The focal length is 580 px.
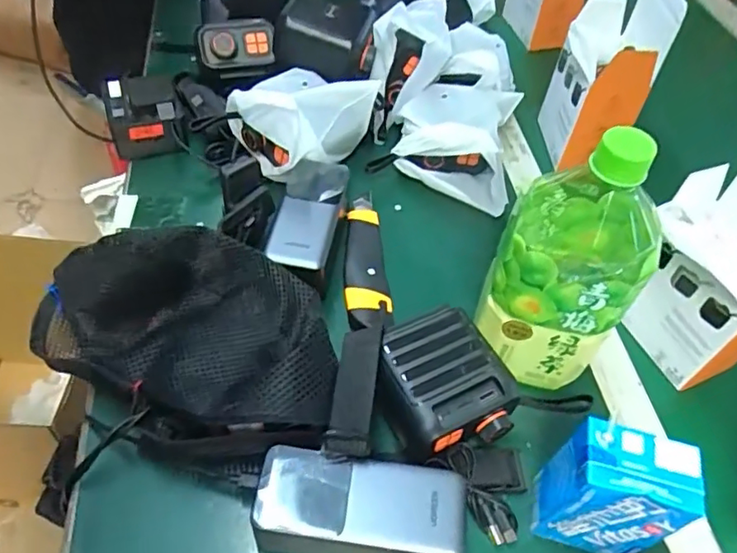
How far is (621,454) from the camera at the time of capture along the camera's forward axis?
1.071ft

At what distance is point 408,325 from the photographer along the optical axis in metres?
0.432

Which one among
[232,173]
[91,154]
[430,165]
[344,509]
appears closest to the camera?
[344,509]

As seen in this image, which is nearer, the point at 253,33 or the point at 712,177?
the point at 712,177

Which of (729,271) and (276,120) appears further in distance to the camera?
(276,120)

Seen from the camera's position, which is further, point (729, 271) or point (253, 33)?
point (253, 33)

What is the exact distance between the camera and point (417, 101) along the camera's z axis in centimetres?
59.9

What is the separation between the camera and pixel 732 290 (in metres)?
0.403

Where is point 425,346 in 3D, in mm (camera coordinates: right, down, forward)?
(41, 51, 422)

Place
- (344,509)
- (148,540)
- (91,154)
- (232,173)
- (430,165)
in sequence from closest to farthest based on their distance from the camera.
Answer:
(344,509) → (148,540) → (232,173) → (430,165) → (91,154)

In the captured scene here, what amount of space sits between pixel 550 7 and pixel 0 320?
109.3cm

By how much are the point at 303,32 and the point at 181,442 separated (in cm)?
40.0

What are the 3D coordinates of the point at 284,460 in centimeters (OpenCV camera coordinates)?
(-5.3, 11.5, 36.5)

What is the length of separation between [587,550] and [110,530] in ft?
1.064

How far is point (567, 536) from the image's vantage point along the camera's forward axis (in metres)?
0.384

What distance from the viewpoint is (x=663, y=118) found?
3.049 feet

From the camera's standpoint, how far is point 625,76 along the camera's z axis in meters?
0.531

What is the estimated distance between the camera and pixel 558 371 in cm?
43.6

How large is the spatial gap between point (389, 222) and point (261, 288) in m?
0.190

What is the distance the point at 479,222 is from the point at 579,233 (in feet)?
0.576

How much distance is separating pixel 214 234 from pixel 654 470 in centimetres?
34.7

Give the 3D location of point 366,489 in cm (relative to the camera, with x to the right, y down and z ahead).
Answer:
(-0.2, 13.2, 36.2)

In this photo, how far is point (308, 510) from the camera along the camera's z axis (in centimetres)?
34.9
